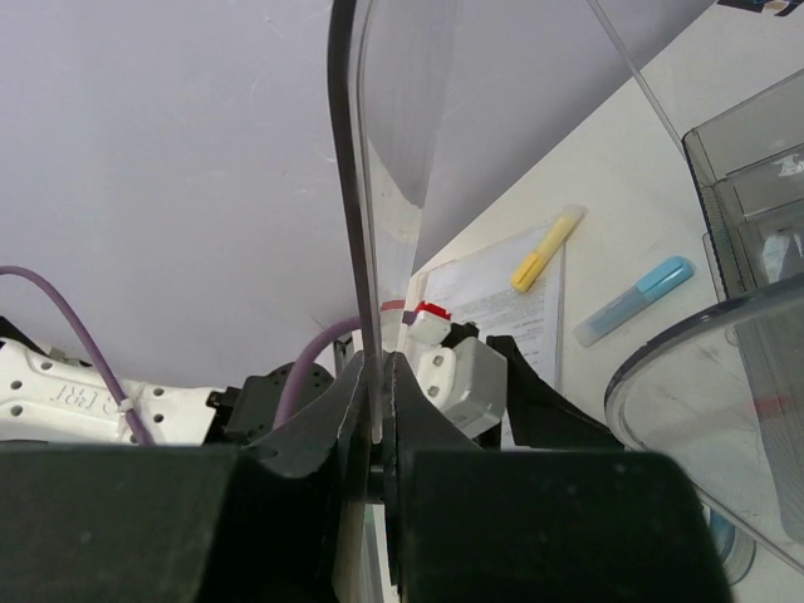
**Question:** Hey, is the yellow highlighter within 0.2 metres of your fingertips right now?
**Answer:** No

